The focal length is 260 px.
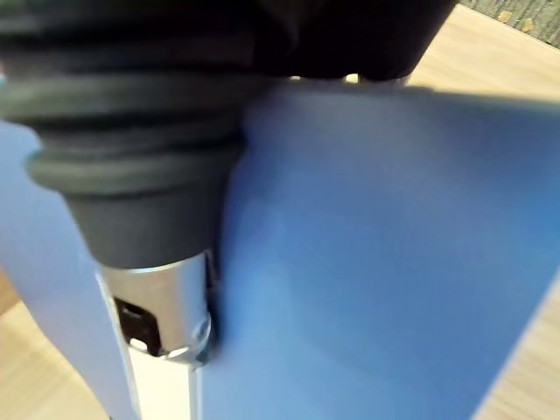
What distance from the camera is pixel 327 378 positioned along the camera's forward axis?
9.3 cm

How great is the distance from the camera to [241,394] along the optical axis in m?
0.114

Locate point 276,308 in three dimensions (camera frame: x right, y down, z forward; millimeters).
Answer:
(1, 29, 87)

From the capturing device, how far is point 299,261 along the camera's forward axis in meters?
0.072

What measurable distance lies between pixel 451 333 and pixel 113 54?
9.3 centimetres

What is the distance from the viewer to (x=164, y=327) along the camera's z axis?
0.079 metres

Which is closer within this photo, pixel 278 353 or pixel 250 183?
pixel 250 183

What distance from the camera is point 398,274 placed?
0.063m

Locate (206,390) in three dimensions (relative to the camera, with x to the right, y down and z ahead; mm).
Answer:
(-30, 78, 120)

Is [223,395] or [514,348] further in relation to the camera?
[223,395]

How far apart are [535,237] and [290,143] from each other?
2.02 inches

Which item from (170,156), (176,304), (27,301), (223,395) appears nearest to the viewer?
(170,156)

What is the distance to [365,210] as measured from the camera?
0.060 meters

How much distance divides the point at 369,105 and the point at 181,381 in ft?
0.350

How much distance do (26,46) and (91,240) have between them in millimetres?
41

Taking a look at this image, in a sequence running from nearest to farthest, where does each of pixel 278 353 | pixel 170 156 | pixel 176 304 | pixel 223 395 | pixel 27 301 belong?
pixel 170 156 → pixel 176 304 → pixel 278 353 → pixel 223 395 → pixel 27 301

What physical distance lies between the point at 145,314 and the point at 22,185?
0.115 metres

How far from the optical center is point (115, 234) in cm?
6.1

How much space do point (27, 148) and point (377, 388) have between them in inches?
6.80

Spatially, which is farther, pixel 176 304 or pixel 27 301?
pixel 27 301

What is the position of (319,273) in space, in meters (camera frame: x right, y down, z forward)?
(0.013, 0.014, 0.072)

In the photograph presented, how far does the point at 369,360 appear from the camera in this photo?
0.084 metres

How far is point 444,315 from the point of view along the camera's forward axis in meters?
0.064
